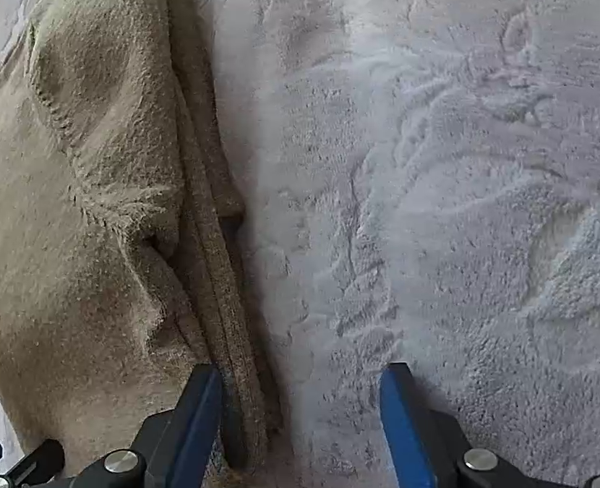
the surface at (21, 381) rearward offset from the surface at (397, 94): 7.2 centimetres
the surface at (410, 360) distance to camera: 11.8 centimetres
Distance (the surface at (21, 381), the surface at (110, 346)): 8.9 centimetres
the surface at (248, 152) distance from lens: 16.1 centimetres
